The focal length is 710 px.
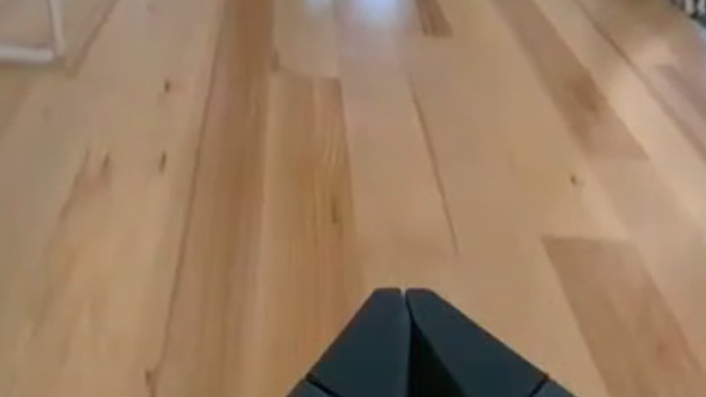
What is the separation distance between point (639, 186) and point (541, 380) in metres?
0.353

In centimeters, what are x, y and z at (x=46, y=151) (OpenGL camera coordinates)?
(-15.5, 2.4, -35.3)

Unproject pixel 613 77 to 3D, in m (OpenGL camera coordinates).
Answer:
(0.189, 0.088, -0.515)

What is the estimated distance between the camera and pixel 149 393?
0.801ft

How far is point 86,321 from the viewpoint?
0.877ft

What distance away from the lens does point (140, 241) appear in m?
0.307

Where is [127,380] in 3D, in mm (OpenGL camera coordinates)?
(-80, -64, -247)

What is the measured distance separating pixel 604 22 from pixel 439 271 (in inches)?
15.25

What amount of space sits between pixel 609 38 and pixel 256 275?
0.410 meters

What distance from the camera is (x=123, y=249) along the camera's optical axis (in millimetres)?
302

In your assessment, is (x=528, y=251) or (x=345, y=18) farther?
(x=345, y=18)

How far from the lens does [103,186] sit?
0.336 meters

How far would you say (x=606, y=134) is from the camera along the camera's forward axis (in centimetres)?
44.4

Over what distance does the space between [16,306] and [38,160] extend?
0.333 ft

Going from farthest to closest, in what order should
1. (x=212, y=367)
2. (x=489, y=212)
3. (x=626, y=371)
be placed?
(x=489, y=212) → (x=626, y=371) → (x=212, y=367)

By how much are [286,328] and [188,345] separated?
0.038 m

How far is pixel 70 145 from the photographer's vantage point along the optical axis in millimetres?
359

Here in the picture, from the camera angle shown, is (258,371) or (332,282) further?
(332,282)

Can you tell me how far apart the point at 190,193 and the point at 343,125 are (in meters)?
0.109

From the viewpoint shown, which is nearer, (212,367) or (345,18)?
(212,367)

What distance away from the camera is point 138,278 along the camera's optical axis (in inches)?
11.40

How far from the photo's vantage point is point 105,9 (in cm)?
50.0

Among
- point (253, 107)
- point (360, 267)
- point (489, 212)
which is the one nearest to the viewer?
point (360, 267)
